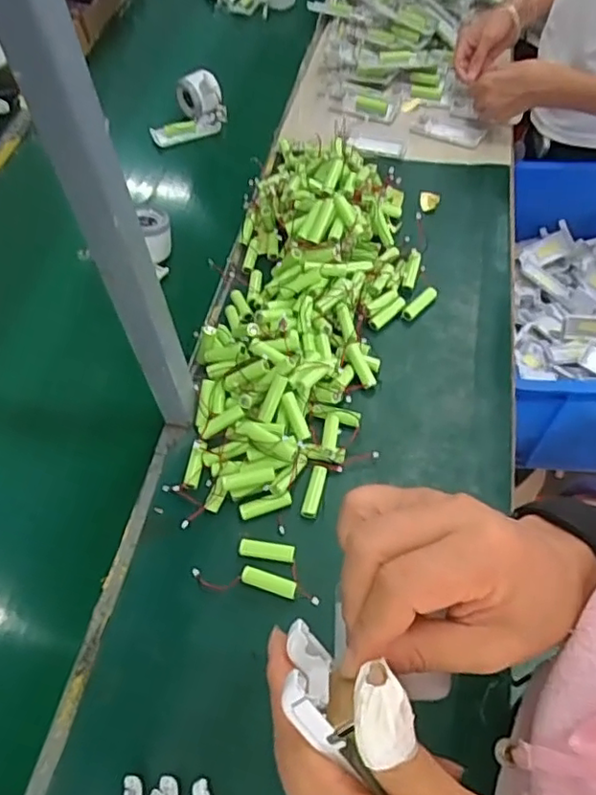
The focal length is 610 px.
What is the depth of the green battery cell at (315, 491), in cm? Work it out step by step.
Endpoints: (321, 465), (306, 518)
Actual size ~ 5.3 cm
Size in pixels = sqrt((321 - 306)**2 + (518 - 465)**2) = 55 px
Distance from the camera = focal length * actual size / size in pixels = 610 * 5.3 / 55 = 58.8 cm
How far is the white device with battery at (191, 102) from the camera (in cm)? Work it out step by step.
Endpoints: (149, 130), (226, 110)
Actual size ~ 12.9 cm
Size in pixels = sqrt((226 - 149)**2 + (130 - 110)**2) = 80 px
Distance from the camera = focal length * actual size / size in pixels = 610 * 12.9 / 80 = 98.4 cm
